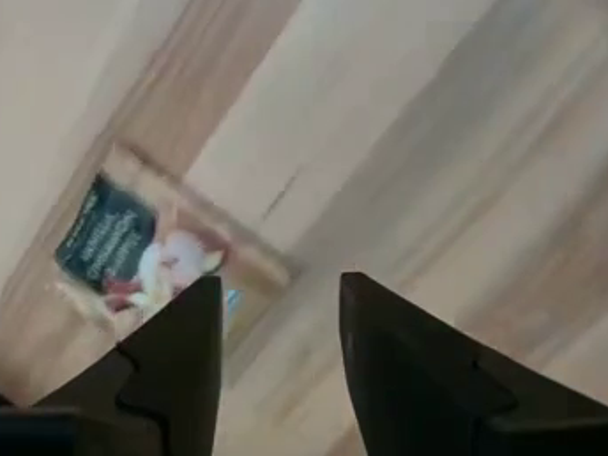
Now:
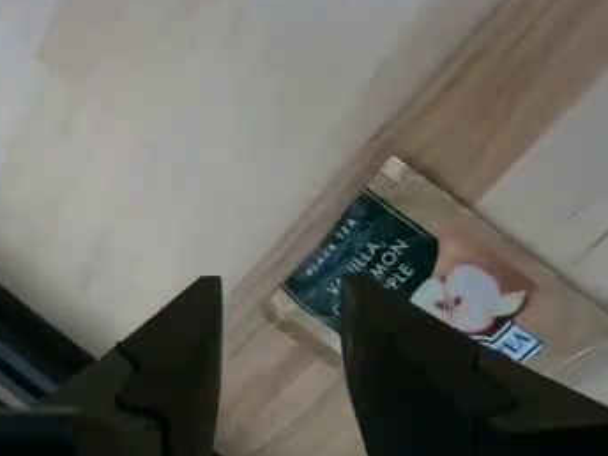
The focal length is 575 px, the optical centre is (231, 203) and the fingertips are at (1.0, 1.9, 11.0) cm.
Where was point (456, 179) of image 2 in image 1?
[166, 160]
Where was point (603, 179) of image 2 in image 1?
[267, 156]
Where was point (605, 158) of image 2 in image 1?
[265, 139]
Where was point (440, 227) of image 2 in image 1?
[158, 199]
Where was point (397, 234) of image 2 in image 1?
[127, 206]
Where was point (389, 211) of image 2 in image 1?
[120, 188]
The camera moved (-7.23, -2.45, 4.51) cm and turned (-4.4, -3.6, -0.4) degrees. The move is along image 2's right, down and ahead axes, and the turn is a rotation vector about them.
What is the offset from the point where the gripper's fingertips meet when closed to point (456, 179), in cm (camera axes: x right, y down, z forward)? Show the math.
In image 1: (166, 160)
Lens distortion: small
Without the rotation = (166, 160) rotated by (4.4, 3.6, 0.4) degrees = (202, 115)
Parallax in x = 202 - 456 = -254 px
Pixels from centre = 202 - 231 = -29 px
Depth = (focal length · move right - pixels from centre · move ahead) / parallax = (575 · (-7.23) - (-29) · 4.51) / (-254) = (-4157.25 - (-130.79)) / (-254) = -4026.46 / (-254) = 15.9 cm
Right of the camera = (x - centre x) · depth / focal length = (456 - 231) · 15.9 / 575 = 6.2 cm
Down from the camera = (y - centre y) · depth / focal length = (179 - 203) · 15.9 / 575 = -0.7 cm
Offset = (right, down, depth) - fingertips = (6.2, -0.7, 15.9) - (1.0, 1.9, 11.0) = (5.2, -2.6, 4.9) cm
Between the fingers? no
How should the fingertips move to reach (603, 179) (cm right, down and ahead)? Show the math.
In image 1: (267, 156)
Lens distortion: small
Without the rotation = (267, 156) rotated by (4.4, 3.6, 0.4) degrees = (304, 111)
Parallax in x = 304 - 603 = -299 px
Pixels from centre = 304 - 231 = 73 px
Depth = (focal length · move right - pixels from centre · move ahead) / parallax = (575 · (-7.23) - 73 · 4.51) / (-299) = (-4157.25 - 329.23) / (-299) = -4486.48 / (-299) = 15.0 cm
Right of the camera = (x - centre x) · depth / focal length = (603 - 231) · 15.0 / 575 = 9.7 cm
Down from the camera = (y - centre y) · depth / focal length = (179 - 203) · 15.0 / 575 = -0.6 cm
Offset = (right, down, depth) - fingertips = (9.7, -0.6, 15.0) - (1.0, 1.9, 11.0) = (8.7, -2.5, 4.0) cm
Between the fingers? no
